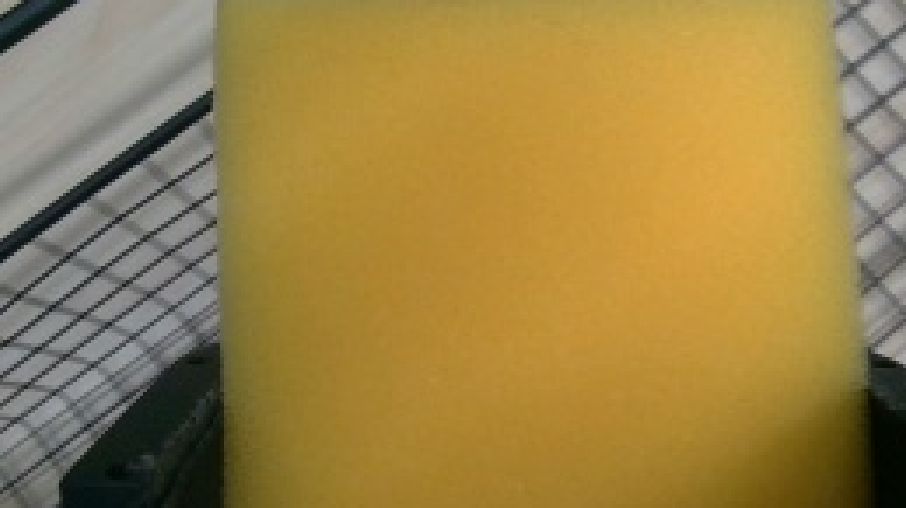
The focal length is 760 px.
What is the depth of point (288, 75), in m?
0.078
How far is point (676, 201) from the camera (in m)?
0.078
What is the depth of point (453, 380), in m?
0.077
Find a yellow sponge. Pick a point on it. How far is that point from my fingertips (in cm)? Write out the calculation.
Where the fingertips would meet: at (526, 383), depth ≈ 11.4 cm
Yellow sponge: at (547, 499), depth ≈ 7.6 cm
Ahead = object depth - fingertip depth = 7.6 - 11.4 = -3.8 cm
Right of the fingertips ≈ -0.1 cm
Down from the fingertips ≈ 0.9 cm
Distance = √(ahead² + right² + down²) = √((-3.8)² + (-0.1)² + 0.9²) = 3.9 cm
